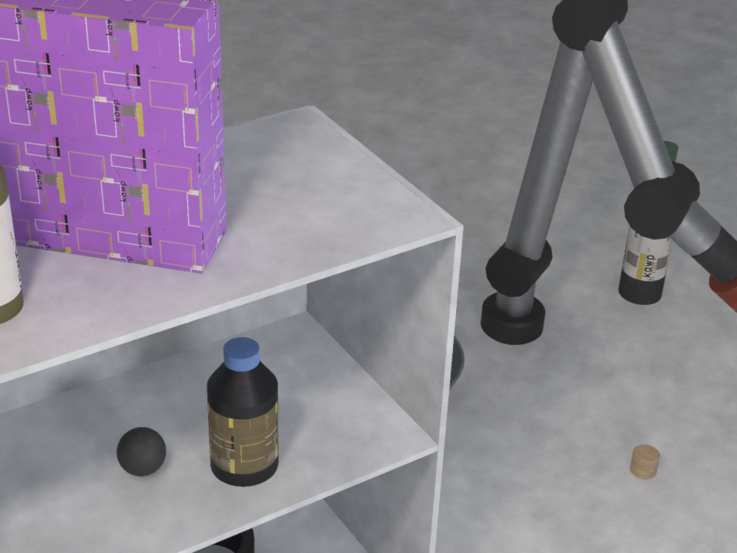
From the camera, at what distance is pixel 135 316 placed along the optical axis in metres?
0.958

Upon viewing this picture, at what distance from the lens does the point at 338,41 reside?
2.484m

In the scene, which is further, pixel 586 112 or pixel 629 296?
pixel 586 112

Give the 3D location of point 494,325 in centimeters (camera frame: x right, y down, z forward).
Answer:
(16.4, 6.3, 171.8)

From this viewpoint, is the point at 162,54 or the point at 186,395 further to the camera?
the point at 186,395

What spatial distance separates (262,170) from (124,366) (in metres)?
0.266

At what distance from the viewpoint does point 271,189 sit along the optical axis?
1.111 metres

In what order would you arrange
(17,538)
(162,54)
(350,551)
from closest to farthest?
(162,54) < (17,538) < (350,551)

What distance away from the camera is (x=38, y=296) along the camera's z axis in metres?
0.973

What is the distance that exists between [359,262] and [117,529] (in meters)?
0.310

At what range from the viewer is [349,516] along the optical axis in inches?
56.01

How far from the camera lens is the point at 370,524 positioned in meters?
1.382

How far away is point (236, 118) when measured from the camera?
2.219 m

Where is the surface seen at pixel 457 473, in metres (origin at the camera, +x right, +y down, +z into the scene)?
(0.103, 0.227, 1.524)

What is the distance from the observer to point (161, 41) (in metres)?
0.900

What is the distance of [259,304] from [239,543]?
0.258 meters

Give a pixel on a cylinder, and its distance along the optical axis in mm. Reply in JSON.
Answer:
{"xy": [645, 461], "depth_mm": 1510}

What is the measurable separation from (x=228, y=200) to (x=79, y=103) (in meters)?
0.186
